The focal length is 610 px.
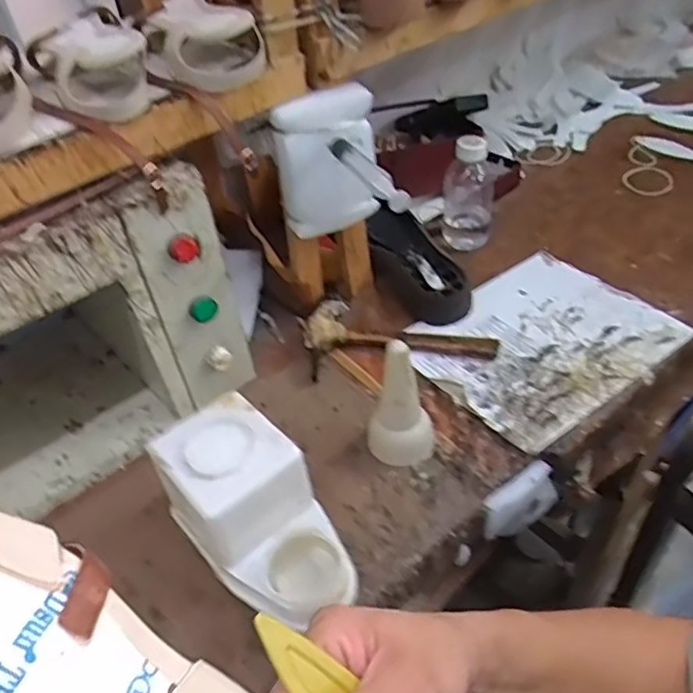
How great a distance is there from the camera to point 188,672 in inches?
9.43

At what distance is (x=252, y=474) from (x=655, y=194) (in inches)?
32.54

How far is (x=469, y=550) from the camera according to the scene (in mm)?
625

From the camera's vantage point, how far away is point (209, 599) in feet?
1.81

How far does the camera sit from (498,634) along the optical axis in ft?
1.06

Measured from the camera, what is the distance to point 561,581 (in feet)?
4.04

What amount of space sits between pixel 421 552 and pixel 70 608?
0.40m

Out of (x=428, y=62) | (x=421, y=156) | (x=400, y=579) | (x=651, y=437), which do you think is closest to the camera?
(x=400, y=579)

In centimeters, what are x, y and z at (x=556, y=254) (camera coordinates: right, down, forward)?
(31.2, -13.6, 90.6)

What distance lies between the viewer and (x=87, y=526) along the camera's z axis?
614 mm

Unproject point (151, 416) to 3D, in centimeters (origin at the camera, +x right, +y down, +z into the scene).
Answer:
(-23.0, 8.2, 71.9)

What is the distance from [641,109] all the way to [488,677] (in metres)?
1.23

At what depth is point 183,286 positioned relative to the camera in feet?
2.05

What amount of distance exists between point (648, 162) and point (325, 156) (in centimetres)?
71.2

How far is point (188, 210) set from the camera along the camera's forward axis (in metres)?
0.58

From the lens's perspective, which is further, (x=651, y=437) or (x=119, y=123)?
(x=651, y=437)

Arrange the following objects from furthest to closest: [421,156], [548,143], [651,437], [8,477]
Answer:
[548,143], [421,156], [651,437], [8,477]

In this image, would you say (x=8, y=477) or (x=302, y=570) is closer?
(x=302, y=570)

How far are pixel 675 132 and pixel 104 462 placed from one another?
114.5 centimetres

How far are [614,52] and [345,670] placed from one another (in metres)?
1.49

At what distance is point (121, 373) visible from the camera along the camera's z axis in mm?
781

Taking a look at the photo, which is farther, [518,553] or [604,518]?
[518,553]

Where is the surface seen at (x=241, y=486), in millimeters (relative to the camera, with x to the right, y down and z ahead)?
(-86, 115, 502)
